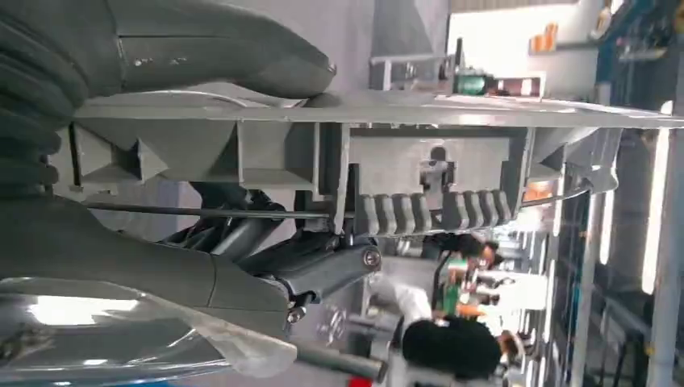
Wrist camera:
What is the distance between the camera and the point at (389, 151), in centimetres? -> 10.3
